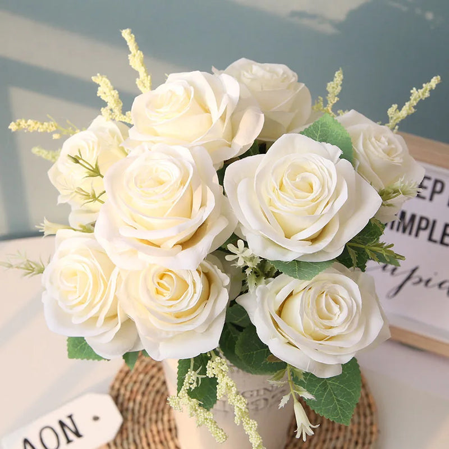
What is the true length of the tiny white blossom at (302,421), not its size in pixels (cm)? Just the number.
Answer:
2.6
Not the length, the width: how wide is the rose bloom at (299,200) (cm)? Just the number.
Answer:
9.0
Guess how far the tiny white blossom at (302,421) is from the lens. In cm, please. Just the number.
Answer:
46.8
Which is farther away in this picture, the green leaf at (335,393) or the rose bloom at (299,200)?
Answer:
green leaf
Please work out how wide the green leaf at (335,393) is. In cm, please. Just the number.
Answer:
3.9
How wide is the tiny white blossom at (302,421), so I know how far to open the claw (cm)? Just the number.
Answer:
1.4
